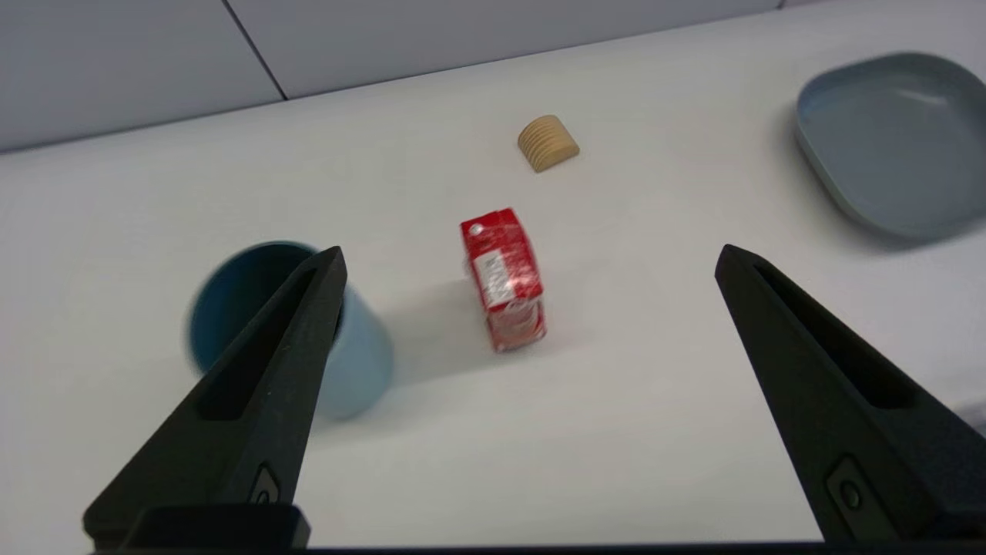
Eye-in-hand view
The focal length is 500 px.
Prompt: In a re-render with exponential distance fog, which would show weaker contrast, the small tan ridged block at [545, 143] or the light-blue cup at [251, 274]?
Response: The small tan ridged block.

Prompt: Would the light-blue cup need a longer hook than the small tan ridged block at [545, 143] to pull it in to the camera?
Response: No.

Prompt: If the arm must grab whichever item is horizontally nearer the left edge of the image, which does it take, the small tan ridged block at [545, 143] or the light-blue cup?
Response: The light-blue cup.

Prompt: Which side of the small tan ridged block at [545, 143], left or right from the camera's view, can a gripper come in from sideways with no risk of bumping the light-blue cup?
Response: Right.

